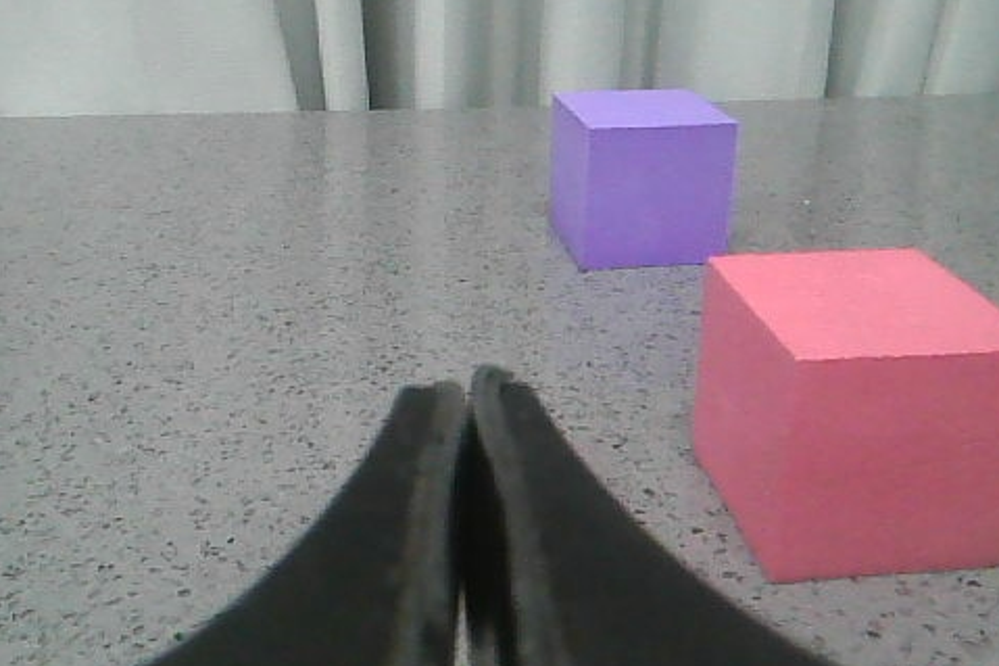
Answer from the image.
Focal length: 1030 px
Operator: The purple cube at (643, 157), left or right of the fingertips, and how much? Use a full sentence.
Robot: The side offset from the fingertips to the purple cube at (643, 157) works out to 7.6 centimetres to the right.
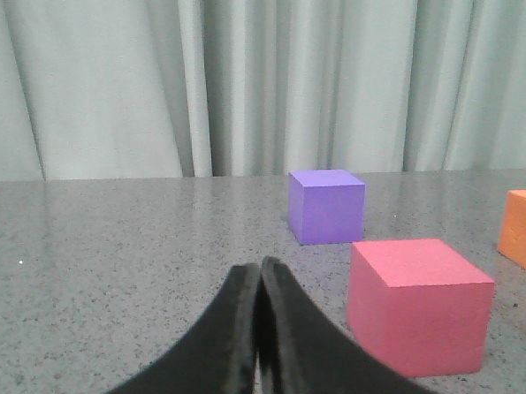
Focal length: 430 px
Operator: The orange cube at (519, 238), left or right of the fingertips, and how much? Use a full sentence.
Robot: The side offset from the fingertips to the orange cube at (519, 238) works out to 23.3 centimetres to the right.
